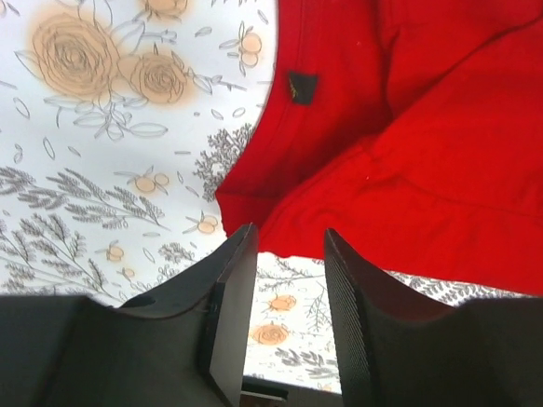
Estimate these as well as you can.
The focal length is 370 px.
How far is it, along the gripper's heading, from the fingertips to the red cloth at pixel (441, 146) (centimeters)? 7.5 centimeters
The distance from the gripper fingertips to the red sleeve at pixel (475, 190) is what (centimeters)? 15.0 centimeters
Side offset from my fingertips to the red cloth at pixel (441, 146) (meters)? 0.089 meters right
